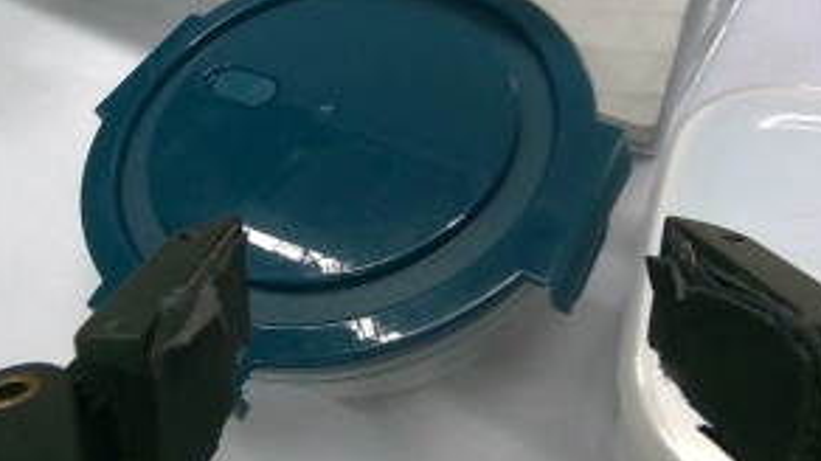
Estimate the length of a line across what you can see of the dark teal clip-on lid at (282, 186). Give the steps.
True size ≈ 14.3 cm
Edge pixels: (91, 246), (591, 91)
Size in the image = √((591 - 91)² + (246 - 91)²) = 523 px
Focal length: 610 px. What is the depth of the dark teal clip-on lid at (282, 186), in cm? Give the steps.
Depth = focal length · true size / size in the image = 610 · 14.3 / 523 = 16.7 cm
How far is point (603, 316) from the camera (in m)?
0.20
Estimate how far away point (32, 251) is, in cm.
26.1
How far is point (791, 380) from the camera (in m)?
0.07
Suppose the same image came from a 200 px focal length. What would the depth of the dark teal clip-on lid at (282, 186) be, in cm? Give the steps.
Depth = focal length · true size / size in the image = 200 · 14.3 / 523 = 5.5 cm
